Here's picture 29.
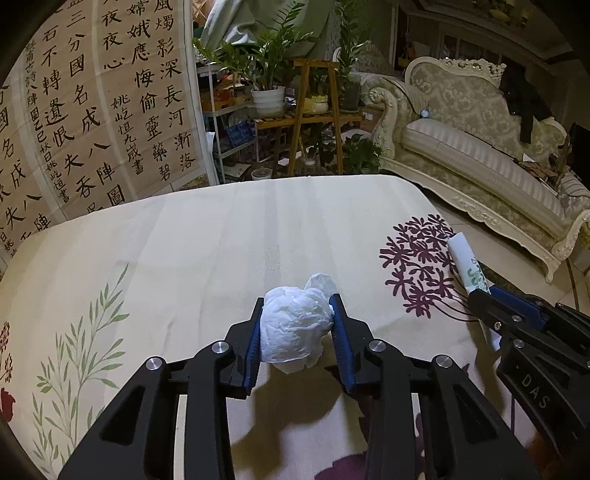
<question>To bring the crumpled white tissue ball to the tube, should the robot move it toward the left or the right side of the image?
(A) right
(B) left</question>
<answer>A</answer>
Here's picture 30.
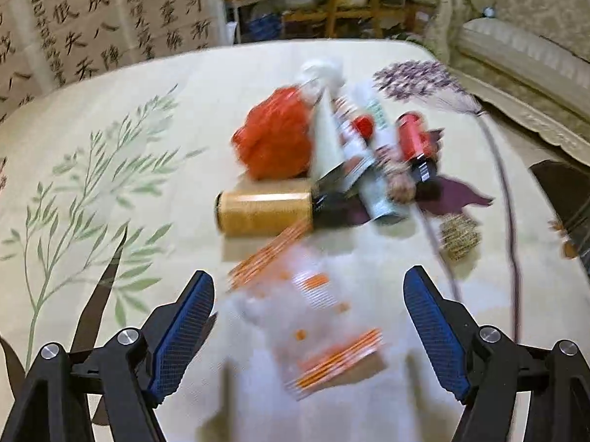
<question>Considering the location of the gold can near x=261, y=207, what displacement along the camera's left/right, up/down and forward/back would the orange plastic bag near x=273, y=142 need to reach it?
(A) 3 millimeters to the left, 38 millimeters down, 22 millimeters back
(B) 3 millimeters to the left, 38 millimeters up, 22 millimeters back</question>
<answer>A</answer>
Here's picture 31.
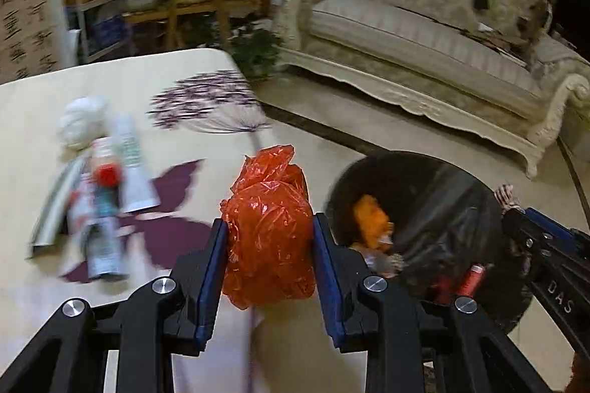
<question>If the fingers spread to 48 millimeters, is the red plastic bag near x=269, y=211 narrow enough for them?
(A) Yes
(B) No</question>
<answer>A</answer>
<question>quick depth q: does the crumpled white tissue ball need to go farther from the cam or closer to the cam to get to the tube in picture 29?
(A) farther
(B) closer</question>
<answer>A</answer>
